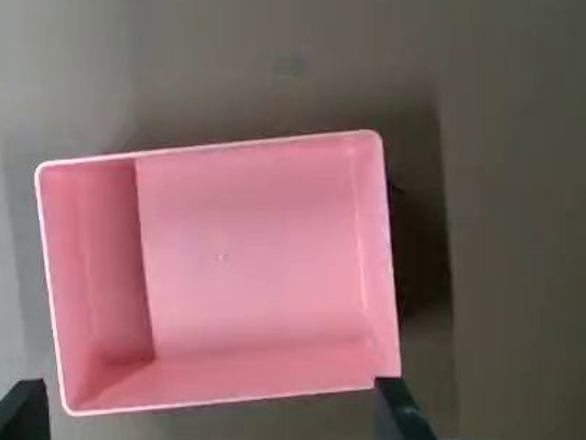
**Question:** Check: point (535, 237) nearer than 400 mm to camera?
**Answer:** nope

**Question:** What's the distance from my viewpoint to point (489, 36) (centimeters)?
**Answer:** approximately 60.1 cm

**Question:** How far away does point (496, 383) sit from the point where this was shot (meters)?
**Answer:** approximately 0.642 m

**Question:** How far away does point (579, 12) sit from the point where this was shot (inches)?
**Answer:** approximately 23.8 in

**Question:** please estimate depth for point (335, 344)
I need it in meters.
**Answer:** approximately 0.621 m

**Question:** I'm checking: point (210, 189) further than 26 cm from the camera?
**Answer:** yep

